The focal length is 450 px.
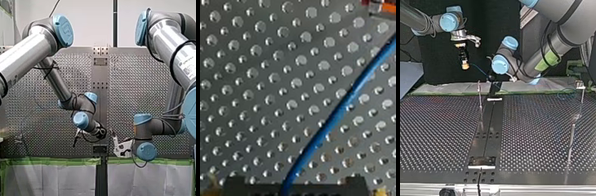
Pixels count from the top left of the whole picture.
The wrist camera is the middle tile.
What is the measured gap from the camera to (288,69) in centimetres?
39.6

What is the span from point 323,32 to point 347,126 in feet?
0.277

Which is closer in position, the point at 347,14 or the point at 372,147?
the point at 347,14

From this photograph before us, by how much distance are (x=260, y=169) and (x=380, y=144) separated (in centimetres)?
11.3

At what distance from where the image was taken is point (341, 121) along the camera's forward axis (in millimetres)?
395

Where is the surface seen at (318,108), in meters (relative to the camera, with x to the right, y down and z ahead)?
(0.018, 0.009, 0.396)

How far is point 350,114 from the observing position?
39.3 cm

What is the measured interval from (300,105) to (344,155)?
0.059 metres

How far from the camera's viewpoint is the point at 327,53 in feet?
1.260

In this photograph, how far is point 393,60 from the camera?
378mm

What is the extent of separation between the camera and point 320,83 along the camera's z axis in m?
0.391

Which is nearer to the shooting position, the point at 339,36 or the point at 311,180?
the point at 339,36

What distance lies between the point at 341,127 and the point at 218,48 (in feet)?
0.419

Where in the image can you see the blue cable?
(357, 90)

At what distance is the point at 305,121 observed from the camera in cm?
39.9

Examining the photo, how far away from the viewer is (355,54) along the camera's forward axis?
1.250 ft

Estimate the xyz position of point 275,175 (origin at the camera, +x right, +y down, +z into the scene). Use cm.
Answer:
(-2.1, 7.3, 41.5)
